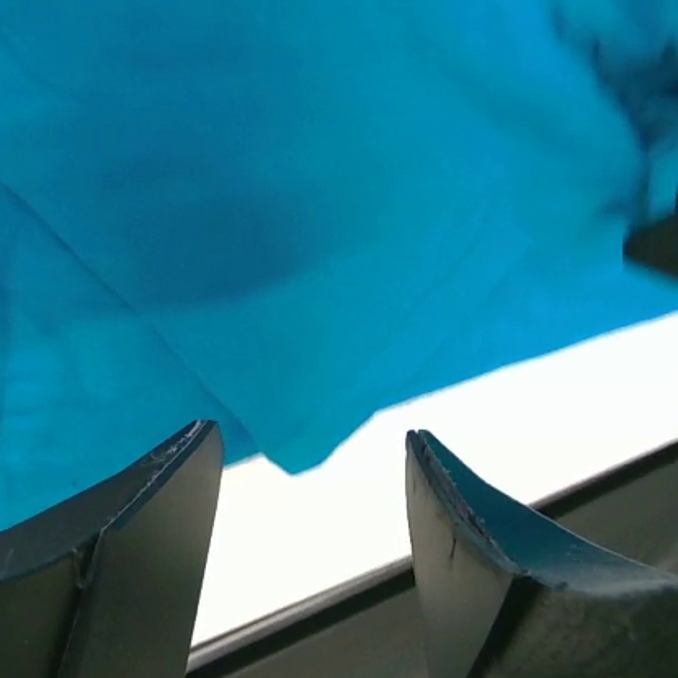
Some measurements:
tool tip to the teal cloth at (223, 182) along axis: 8 centimetres
